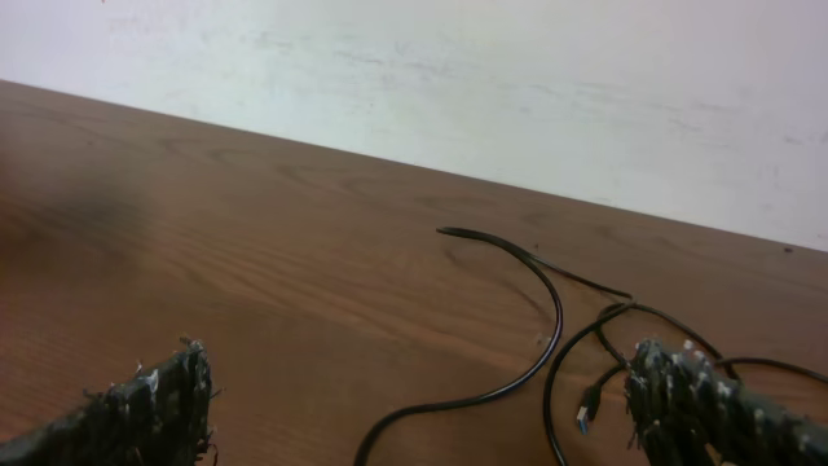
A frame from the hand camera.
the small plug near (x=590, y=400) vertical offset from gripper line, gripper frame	6 inches down.
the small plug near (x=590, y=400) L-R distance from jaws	5 inches right.
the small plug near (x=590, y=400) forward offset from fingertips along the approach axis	6 inches.
